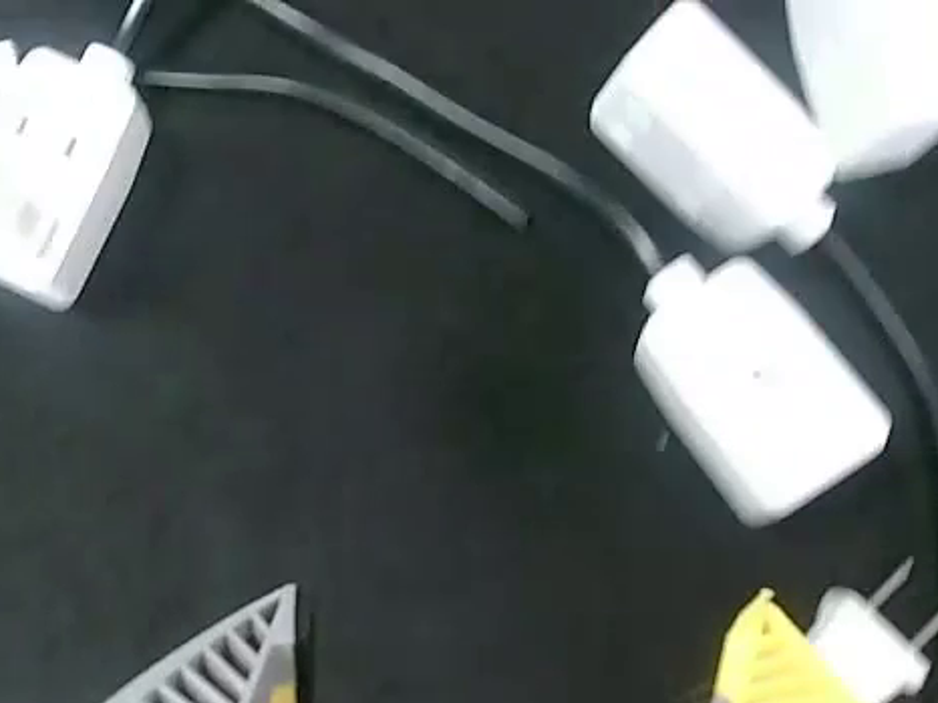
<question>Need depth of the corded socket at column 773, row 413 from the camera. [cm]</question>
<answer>19.3</answer>
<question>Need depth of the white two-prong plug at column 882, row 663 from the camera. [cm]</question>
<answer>19.9</answer>
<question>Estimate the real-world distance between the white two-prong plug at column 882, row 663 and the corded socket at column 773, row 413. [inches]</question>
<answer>2.4</answer>
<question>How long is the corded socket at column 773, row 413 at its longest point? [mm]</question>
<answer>57</answer>
